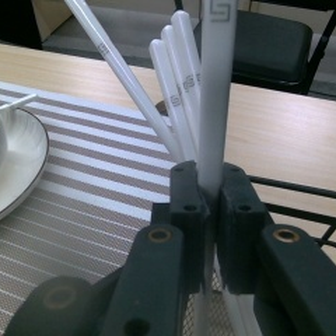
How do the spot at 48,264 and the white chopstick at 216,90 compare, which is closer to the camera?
the white chopstick at 216,90
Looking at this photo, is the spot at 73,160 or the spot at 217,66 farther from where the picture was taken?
the spot at 73,160
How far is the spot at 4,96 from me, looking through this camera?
about 0.434 metres
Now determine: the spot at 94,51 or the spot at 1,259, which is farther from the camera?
the spot at 94,51
